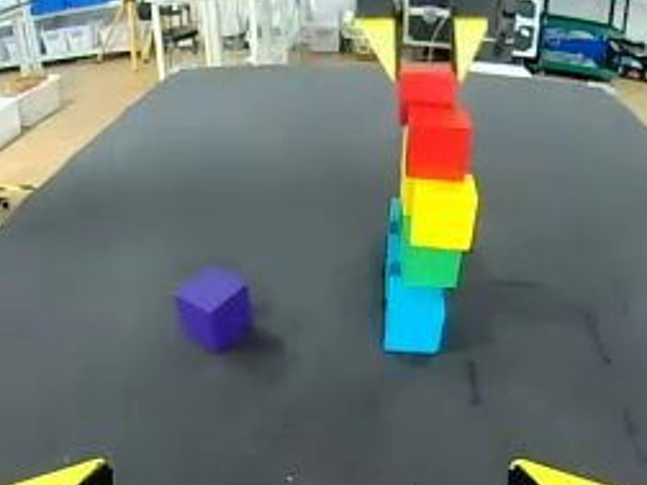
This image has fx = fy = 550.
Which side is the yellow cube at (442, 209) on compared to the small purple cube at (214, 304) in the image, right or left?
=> Right
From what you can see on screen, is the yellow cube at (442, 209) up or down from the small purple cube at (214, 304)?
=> Up
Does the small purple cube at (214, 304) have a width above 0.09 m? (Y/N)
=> N
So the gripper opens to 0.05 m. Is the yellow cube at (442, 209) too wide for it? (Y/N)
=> N
